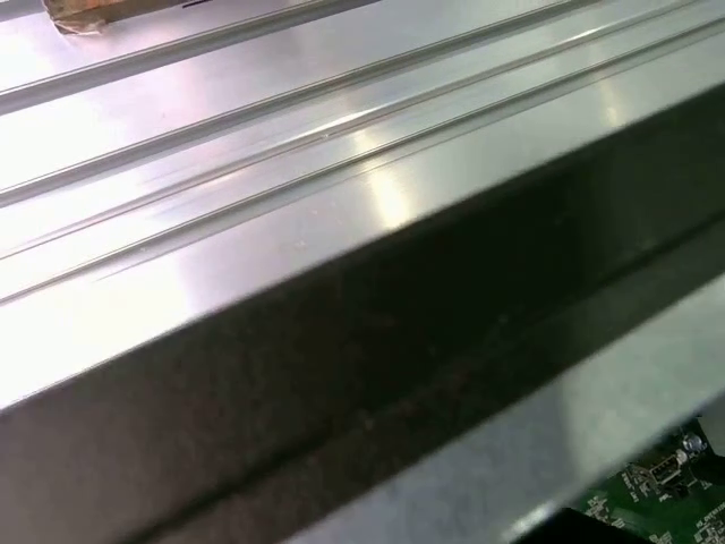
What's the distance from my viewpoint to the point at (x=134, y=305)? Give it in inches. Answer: roughly 6.9 in
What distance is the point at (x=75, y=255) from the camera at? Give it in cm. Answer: roughly 17.6 cm
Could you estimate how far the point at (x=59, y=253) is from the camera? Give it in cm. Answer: roughly 17.5 cm
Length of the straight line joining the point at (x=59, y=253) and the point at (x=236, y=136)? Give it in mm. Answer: roughly 85 mm
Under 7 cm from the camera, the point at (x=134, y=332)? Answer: no
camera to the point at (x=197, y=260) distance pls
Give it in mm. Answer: roughly 184 mm
